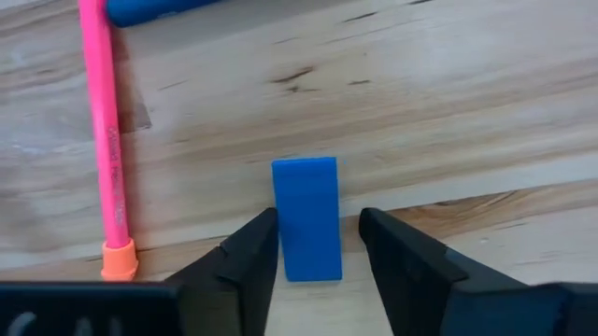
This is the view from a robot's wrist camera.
After rotating the image 180 degrees, would the pink pencil at x=106, y=140 be shown lower than the blue eraser at x=306, y=219?
yes

Which side of the blue eraser at x=306, y=219, left or right in the camera view, faces away from the pink pencil at x=106, y=140?
right

Seen from the camera, which direction should I sweep my arm to get from the pink pencil at x=106, y=140 over to the blue eraser at x=306, y=219: right or left?
right

Counting pixel rows from the top of the image, which of the blue eraser at x=306, y=219 or the pink pencil at x=106, y=140 has the higher row index?
the blue eraser

